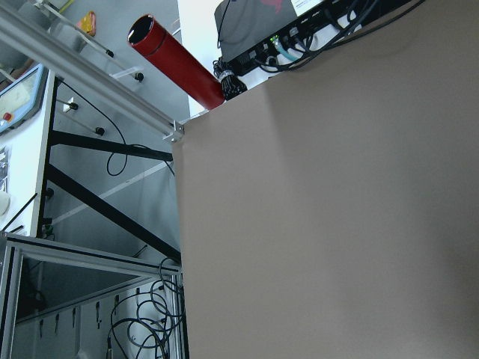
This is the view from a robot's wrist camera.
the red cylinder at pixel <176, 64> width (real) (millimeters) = 56
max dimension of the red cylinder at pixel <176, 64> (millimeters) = 196
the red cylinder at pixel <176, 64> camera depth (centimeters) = 58.1
